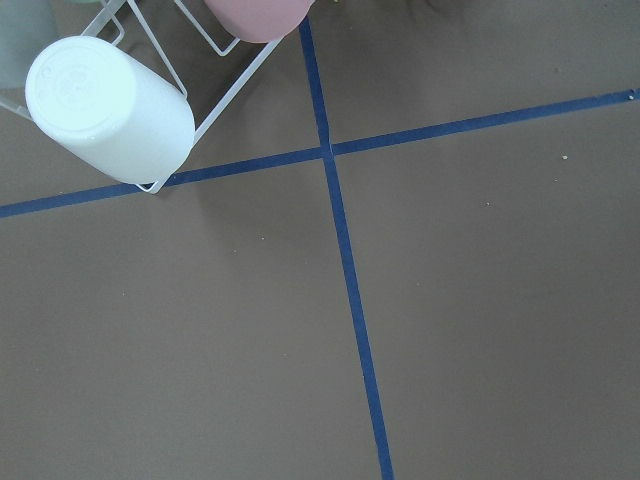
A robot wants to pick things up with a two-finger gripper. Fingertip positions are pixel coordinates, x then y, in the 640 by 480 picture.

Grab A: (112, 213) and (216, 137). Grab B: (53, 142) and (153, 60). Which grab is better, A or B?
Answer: B

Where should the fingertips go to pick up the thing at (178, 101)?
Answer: [[70, 173], [154, 52]]

